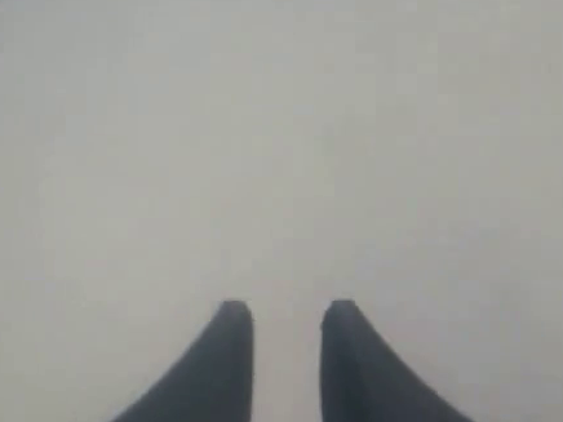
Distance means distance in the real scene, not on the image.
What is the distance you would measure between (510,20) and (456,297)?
164mm

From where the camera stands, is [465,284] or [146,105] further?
[146,105]

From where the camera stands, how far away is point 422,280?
289 mm

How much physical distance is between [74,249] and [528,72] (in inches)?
10.87

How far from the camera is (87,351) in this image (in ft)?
1.13

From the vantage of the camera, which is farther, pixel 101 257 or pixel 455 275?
pixel 101 257

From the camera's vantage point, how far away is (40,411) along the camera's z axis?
1.098ft

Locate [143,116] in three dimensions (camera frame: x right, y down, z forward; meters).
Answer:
(-0.093, -0.064, 0.430)

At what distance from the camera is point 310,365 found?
0.29 m

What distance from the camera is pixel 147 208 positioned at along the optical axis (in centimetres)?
38.1

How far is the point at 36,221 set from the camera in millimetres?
416

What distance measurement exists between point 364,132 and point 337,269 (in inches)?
3.23

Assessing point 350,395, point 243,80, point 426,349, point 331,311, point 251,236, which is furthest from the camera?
point 243,80

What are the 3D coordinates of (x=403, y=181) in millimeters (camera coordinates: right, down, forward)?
(62, -15, 320)

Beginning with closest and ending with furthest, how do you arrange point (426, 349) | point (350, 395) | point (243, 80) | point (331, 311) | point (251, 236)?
point (350, 395), point (331, 311), point (426, 349), point (251, 236), point (243, 80)

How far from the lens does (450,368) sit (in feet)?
0.87

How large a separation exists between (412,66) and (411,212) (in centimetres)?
9.5

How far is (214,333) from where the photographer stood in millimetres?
104

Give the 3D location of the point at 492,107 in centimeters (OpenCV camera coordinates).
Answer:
(10.7, -5.2, 32.0)

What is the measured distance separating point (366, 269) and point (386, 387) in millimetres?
220

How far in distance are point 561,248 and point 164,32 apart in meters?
0.32

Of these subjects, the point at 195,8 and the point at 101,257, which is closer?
the point at 101,257

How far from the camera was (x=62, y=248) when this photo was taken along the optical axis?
39.2cm
